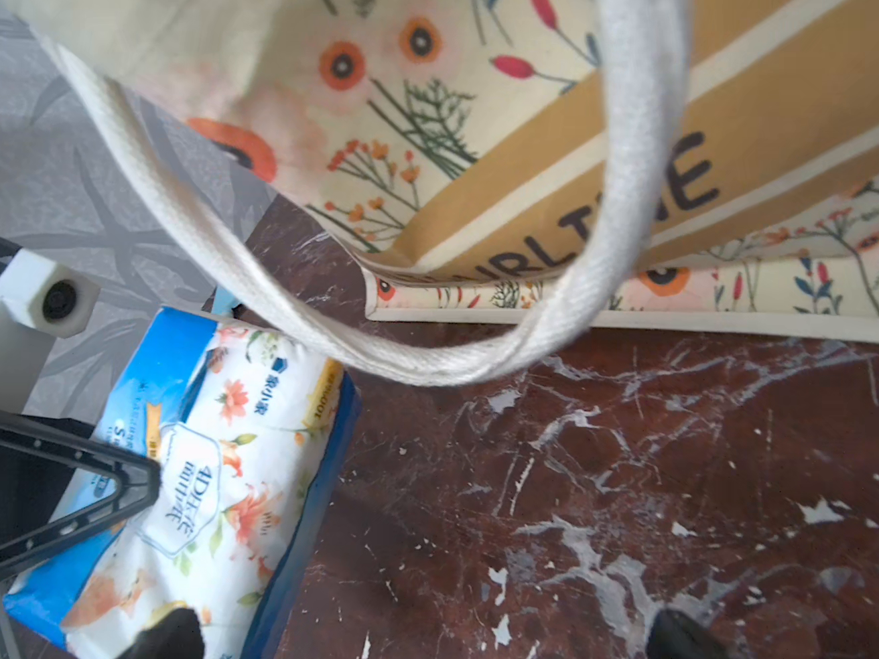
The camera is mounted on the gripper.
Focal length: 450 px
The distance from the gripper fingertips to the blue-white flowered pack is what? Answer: 12.1 centimeters
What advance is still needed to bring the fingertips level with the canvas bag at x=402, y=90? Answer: 9.8 centimeters
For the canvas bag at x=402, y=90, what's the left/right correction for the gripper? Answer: Left: 0.7 centimeters
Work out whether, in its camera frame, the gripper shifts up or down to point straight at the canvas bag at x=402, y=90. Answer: Up
